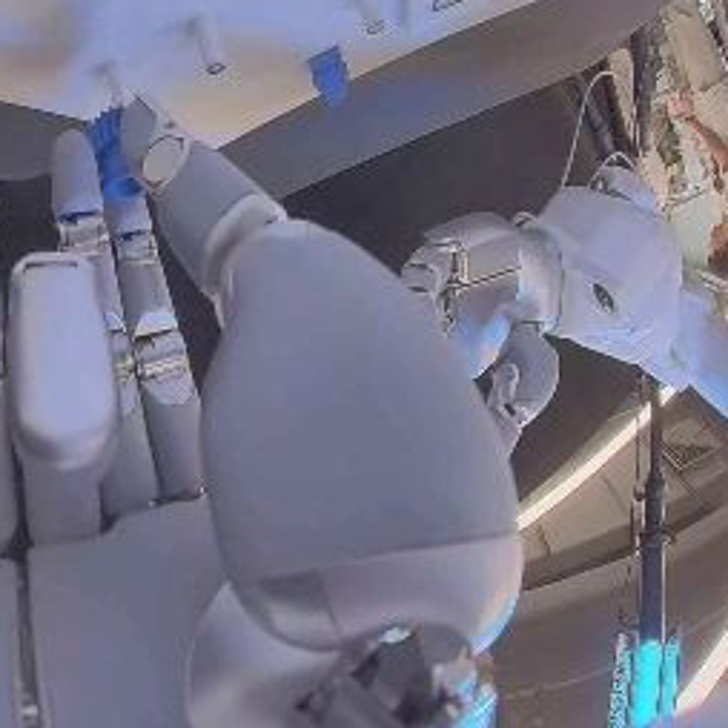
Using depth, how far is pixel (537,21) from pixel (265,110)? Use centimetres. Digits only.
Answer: 23.6
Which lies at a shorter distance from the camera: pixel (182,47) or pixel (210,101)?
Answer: pixel (182,47)
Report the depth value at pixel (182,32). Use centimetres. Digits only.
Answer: 11.9
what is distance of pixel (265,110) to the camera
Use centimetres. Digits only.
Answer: 24.2
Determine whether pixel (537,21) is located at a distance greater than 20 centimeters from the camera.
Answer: yes
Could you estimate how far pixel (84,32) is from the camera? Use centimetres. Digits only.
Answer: 8.7
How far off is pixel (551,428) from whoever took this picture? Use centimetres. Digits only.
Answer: 128.3
